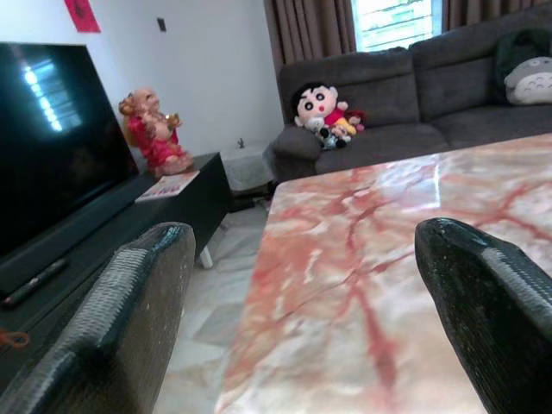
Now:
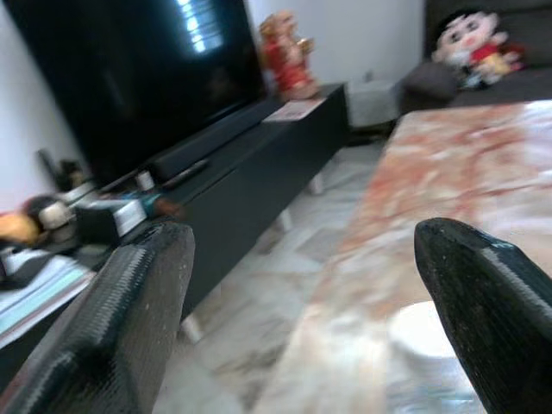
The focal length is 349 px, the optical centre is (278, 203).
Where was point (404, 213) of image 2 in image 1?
[295, 311]
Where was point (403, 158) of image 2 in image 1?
[284, 237]
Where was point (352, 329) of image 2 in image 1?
out of view
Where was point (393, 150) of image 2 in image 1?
[272, 229]
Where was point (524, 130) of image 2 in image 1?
[388, 192]
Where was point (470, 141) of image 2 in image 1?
[344, 209]
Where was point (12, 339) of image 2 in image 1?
out of view
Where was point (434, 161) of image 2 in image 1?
[314, 237]
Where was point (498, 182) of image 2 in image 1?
[380, 254]
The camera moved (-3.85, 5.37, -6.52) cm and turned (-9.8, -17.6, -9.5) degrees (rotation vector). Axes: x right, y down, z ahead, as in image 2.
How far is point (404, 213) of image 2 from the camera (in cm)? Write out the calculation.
Same point in image 1: (295, 311)
Lens distortion: small
With the camera's turn undone = (295, 311) rotated by (9.8, 17.6, 9.5) degrees = (390, 263)
Parallax in y = 263 - 213 = 50 px
Pixels from centre = 263 - 203 = 60 px
Depth = (focal length × move down - pixels from centre × move ahead) / parallax = (349 × 5.37 - 60 × (-6.52)) / 50 = (1874.13 - (-391.2)) / 50 = 2265.33 / 50 = 45.3 cm
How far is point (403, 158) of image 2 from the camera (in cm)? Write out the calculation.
Same point in image 1: (284, 237)
Lens distortion: small
With the camera's turn undone = (284, 237) rotated by (9.8, 17.6, 9.5) degrees = (394, 187)
Parallax in y = 187 - 158 = 29 px
Pixels from centre = 187 - 203 = -16 px
Depth = (focal length × move down - pixels from centre × move ahead) / parallax = (349 × 5.37 - (-16) × (-6.52)) / 29 = (1874.13 - 104.32) / 29 = 1769.81 / 29 = 61.0 cm
